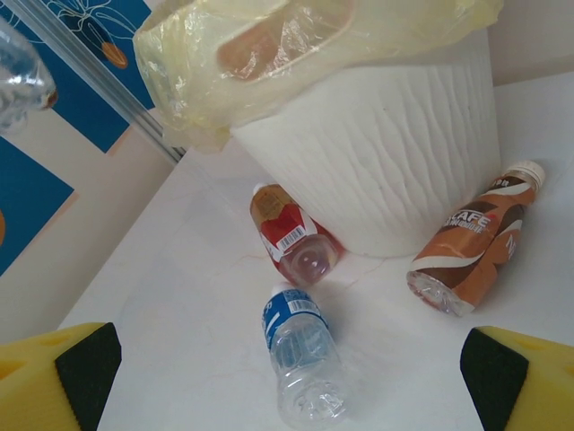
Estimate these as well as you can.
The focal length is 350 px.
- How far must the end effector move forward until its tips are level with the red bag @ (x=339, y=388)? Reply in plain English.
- This image doesn't seem to have a red bag in it.
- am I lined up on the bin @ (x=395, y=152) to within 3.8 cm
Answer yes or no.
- no
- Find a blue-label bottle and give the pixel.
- (x=300, y=351)
